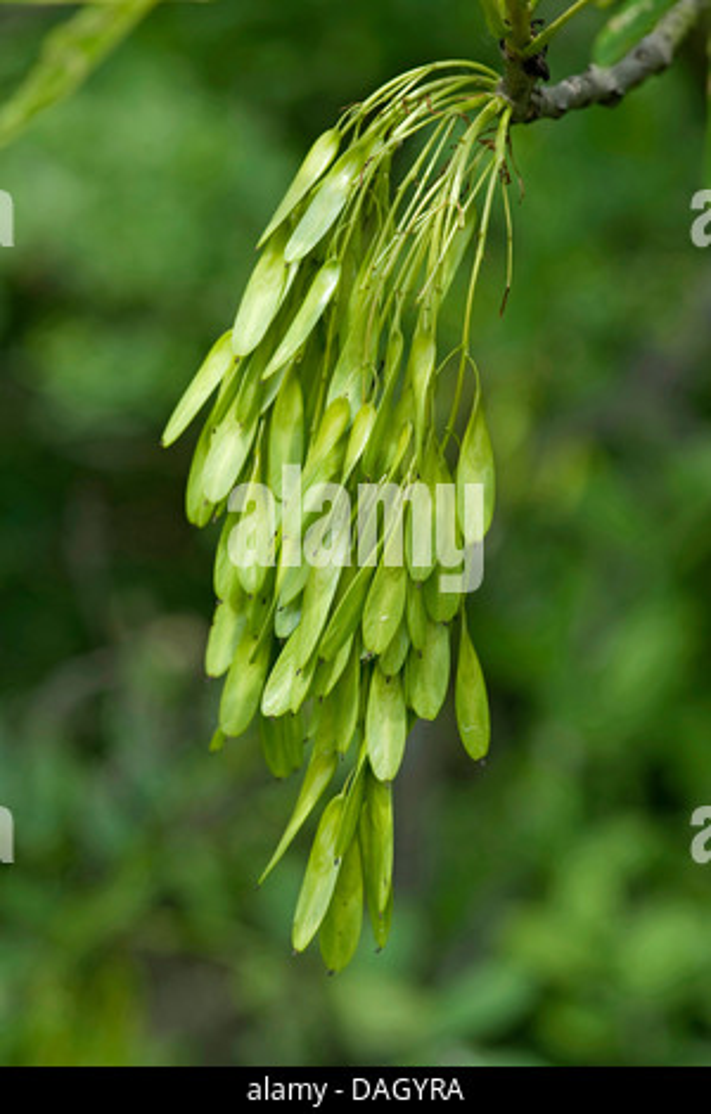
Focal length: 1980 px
Prompt: Is the green winged seed at (318, 878) in excess of 0.26 meters from the lens?
Response: Yes.

Prompt: Tell me the distance between the camera and point (271, 593). Answer in meters.
Response: 0.464 meters.

Prompt: Depth reading at point (340, 214) (meters)?
Response: 0.457 meters.

Prompt: Please report the distance between the lens and point (361, 368). Answer in meters.
Response: 0.449 meters.

